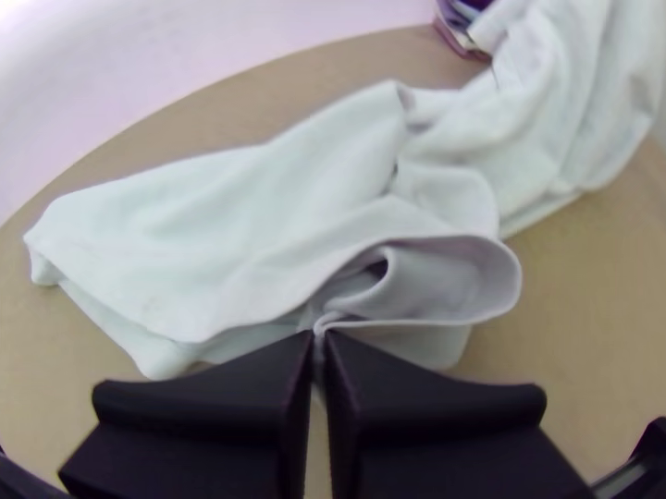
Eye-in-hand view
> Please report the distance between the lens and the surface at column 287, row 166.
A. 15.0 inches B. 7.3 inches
B.
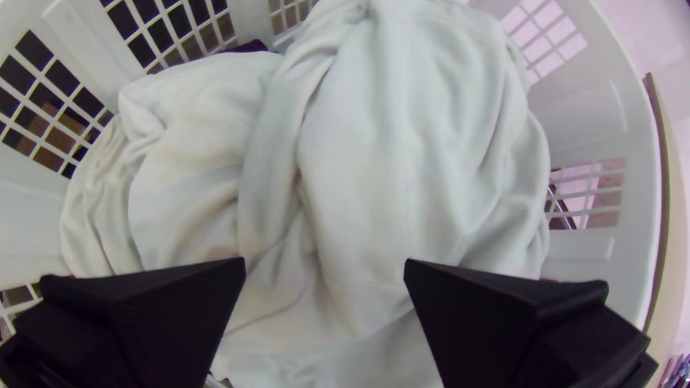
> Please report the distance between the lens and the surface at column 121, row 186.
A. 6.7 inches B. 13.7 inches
A.
